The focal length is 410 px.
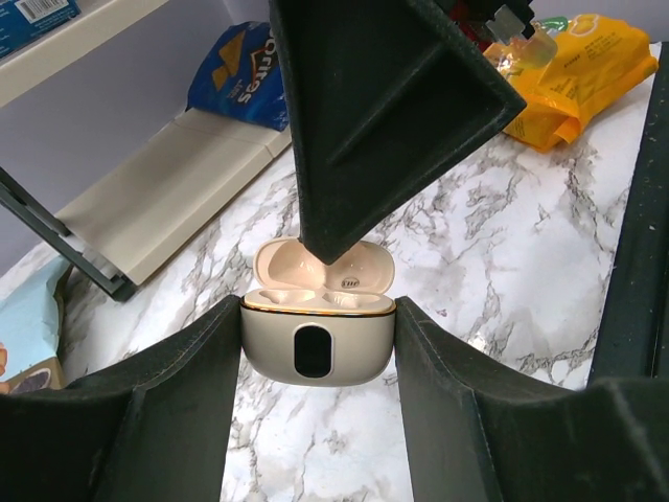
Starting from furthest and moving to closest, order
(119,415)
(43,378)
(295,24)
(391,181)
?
1. (43,378)
2. (391,181)
3. (295,24)
4. (119,415)

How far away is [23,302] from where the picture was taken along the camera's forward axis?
42.6cm

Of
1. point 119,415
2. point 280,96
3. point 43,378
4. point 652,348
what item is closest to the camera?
point 119,415

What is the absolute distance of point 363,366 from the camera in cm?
13.2

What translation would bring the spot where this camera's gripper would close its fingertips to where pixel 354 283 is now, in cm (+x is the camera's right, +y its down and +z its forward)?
(1.3, -0.8, 1.1)

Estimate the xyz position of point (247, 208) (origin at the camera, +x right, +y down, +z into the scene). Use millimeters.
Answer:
(-110, -58, 500)

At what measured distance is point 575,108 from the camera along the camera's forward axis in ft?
1.208

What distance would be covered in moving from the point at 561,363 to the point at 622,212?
152 mm

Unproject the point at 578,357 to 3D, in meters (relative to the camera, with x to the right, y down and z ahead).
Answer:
(0.167, 0.070, 0.282)

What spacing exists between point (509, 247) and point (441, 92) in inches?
11.02

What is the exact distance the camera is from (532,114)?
0.389 metres

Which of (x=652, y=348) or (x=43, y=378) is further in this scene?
(x=43, y=378)

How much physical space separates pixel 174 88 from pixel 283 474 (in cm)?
67.3

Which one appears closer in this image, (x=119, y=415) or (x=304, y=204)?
(x=119, y=415)

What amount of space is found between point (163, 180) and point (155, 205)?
54 millimetres

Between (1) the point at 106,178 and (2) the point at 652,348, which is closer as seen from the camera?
(2) the point at 652,348

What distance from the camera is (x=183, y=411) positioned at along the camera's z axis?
88 mm

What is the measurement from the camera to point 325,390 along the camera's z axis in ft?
1.056

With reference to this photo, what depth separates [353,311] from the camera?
0.427 ft

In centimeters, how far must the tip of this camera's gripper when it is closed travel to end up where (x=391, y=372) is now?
18.7

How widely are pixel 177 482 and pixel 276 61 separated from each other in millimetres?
592

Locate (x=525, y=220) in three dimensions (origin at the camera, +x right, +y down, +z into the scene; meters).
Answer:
(0.169, -0.032, 0.367)

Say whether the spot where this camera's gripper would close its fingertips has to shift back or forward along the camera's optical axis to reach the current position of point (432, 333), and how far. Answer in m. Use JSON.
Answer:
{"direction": "back", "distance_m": 0.043}

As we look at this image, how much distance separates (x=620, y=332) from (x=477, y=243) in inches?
5.04

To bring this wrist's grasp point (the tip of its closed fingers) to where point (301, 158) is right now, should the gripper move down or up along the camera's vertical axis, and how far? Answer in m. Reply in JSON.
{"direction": "up", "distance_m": 0.048}

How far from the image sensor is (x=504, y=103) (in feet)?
0.315

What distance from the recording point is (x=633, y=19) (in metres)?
0.501
